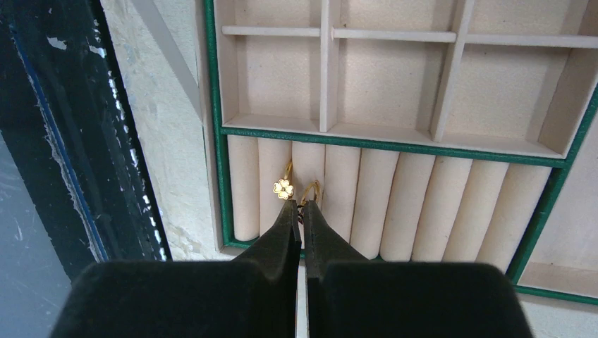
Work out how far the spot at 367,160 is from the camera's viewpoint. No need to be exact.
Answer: ~14 centimetres
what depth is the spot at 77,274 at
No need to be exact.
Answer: ~29 centimetres
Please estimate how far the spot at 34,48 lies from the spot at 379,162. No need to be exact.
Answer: ~24 centimetres
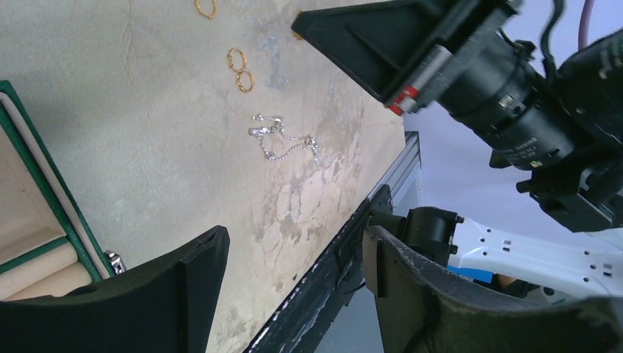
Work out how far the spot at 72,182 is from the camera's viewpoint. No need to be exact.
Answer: ~20 centimetres
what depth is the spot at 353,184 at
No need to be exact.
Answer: ~52 centimetres
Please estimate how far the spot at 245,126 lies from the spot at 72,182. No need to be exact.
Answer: ~15 centimetres
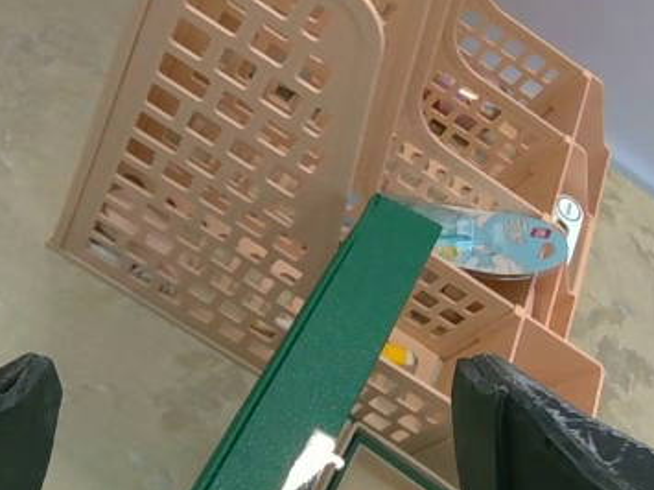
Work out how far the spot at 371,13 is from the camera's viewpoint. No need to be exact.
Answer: ~26 centimetres
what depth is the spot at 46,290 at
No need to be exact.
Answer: ~45 centimetres
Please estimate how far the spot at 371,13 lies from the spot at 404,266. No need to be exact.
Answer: ~9 centimetres
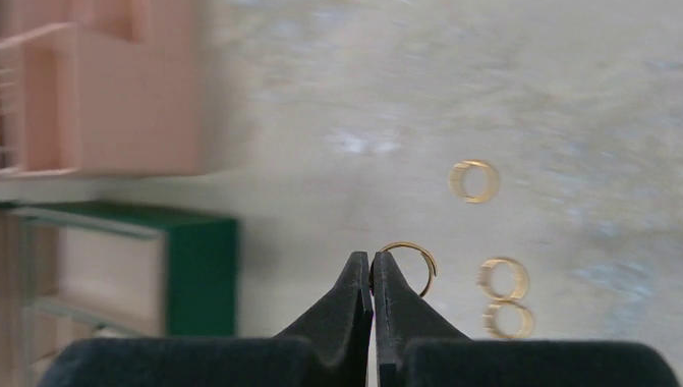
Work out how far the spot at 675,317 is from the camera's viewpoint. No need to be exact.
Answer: ~18 centimetres
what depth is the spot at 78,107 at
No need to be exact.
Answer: ~26 centimetres
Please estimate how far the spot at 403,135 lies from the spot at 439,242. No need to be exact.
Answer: ~6 centimetres
